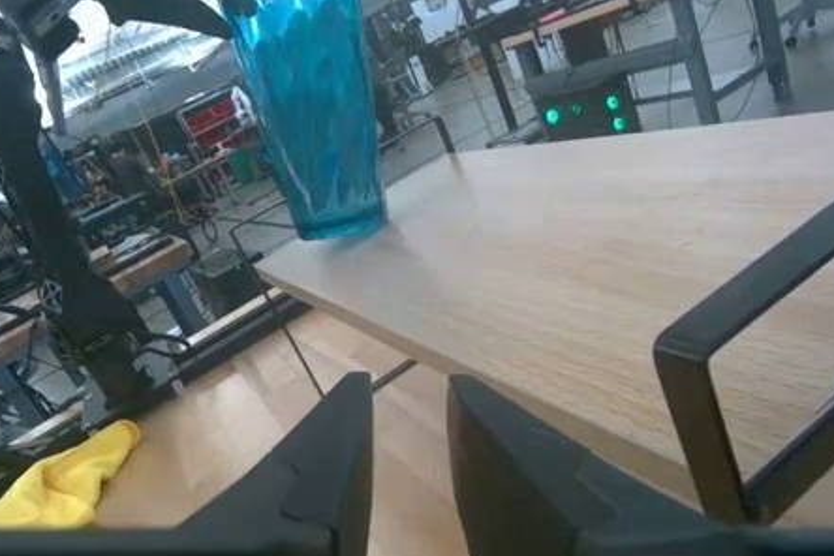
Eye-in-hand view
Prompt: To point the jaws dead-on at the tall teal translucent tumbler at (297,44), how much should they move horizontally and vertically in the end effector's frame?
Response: Left by 5.1 centimetres, up by 7.3 centimetres

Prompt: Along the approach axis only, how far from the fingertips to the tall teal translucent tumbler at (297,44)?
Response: 31.4 centimetres

